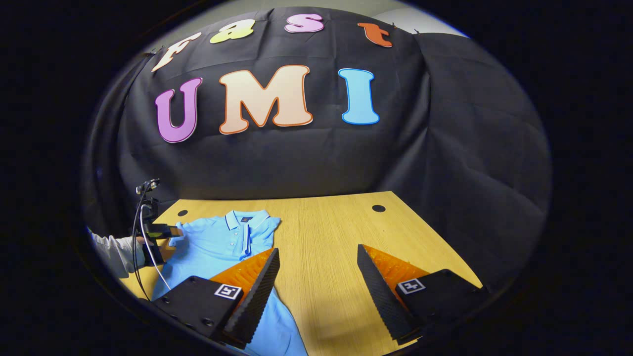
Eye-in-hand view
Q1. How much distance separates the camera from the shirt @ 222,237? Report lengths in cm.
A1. Estimated at 40.5 centimetres.

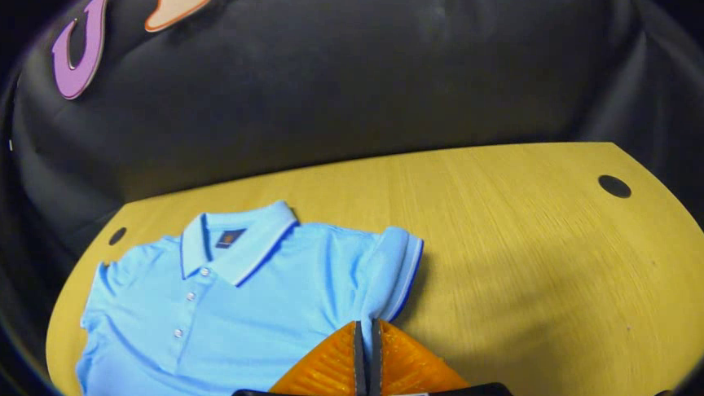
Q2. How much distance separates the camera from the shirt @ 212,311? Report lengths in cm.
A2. Estimated at 19.7 centimetres.

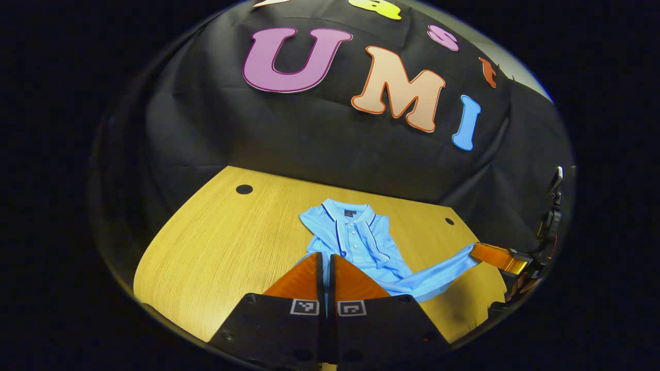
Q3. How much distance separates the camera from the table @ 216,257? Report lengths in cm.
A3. Estimated at 23.7 centimetres.

